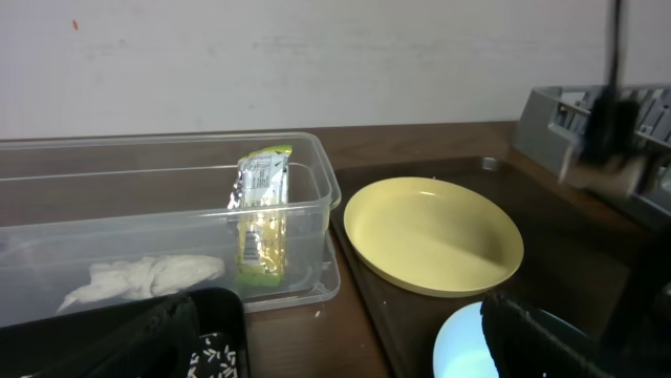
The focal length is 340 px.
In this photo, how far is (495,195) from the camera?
450mm

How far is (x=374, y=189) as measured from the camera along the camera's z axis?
1.361 feet

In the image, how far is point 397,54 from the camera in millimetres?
579

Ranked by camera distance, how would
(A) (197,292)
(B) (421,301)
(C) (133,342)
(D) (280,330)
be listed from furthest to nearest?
(B) (421,301), (D) (280,330), (A) (197,292), (C) (133,342)

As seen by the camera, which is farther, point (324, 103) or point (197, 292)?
point (324, 103)

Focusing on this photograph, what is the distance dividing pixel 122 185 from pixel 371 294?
265 mm

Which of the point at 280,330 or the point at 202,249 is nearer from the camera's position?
the point at 202,249

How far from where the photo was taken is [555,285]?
12.74 inches

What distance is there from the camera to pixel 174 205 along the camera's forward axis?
36.1 centimetres

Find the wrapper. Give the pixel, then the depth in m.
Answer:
(260,215), 0.242 m

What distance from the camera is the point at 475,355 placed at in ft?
0.812

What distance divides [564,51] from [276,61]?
542 mm

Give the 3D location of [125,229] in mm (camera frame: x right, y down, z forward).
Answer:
(-141, 26, 224)

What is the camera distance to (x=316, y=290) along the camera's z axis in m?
0.301

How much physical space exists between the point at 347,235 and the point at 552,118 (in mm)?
389

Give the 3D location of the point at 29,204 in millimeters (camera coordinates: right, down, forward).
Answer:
(-296, 14, 324)

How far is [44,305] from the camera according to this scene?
0.243m

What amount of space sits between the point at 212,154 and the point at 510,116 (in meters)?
0.606
